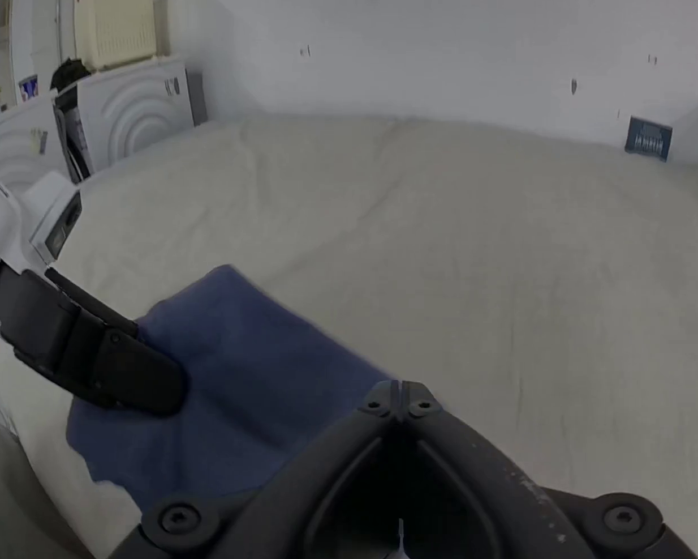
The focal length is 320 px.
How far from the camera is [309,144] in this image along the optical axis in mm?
729

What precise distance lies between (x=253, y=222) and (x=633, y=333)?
475mm

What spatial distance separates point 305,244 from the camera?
1.265 feet

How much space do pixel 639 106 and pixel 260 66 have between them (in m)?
1.460

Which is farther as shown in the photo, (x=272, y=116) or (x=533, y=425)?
(x=272, y=116)

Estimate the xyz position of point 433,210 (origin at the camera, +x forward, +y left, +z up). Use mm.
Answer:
(425, -116, 94)

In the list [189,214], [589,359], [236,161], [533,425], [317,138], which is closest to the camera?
[533,425]

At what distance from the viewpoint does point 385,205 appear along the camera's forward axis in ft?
1.456

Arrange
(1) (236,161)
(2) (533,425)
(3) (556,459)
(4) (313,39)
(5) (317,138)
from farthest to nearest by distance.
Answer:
(4) (313,39) > (5) (317,138) > (1) (236,161) > (2) (533,425) > (3) (556,459)

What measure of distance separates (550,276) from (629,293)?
0.097 m

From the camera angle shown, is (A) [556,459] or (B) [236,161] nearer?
(A) [556,459]

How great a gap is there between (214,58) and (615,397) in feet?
5.690

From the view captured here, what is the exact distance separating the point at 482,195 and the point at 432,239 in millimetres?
154

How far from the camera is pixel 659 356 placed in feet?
0.632

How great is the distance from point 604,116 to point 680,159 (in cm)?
34.9

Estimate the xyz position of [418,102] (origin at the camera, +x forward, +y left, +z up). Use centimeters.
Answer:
(97.2, -22.3, 60.9)

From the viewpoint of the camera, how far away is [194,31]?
1151 mm

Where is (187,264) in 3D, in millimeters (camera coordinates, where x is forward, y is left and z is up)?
(377, 204, 15)

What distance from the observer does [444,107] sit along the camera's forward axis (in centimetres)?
94.7

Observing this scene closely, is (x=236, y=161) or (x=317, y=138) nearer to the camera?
(x=236, y=161)

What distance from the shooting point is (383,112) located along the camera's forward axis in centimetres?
104.9

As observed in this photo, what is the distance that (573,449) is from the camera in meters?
0.166

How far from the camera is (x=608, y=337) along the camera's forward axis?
225 millimetres
